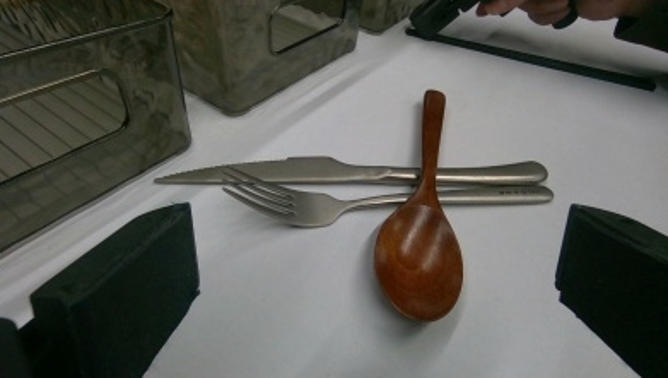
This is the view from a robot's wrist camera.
What's the camera depth reading for the spoon at (417, 250)? Round it. 16 cm
What's the camera depth reading for the spot at (135, 45)? Round it. 17 cm
What's the camera depth reading for the spot at (450, 125)? Round it. 27 cm
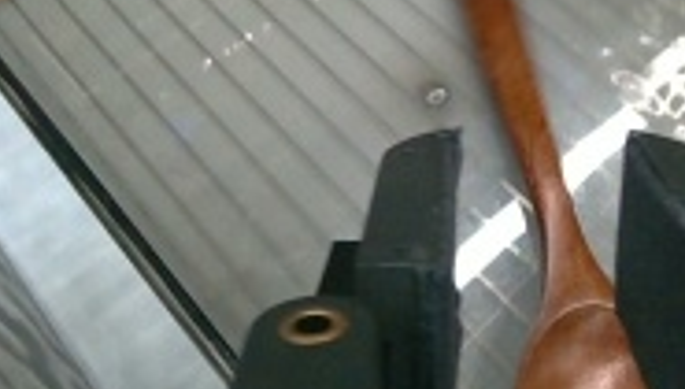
What's the camera depth reading for the spot at (16, 83)? Round it. 23 cm
What's the camera depth reading for the spoon at (527, 101)? Round it. 20 cm
What's the camera depth reading for the spot at (368, 131)? Round it. 21 cm
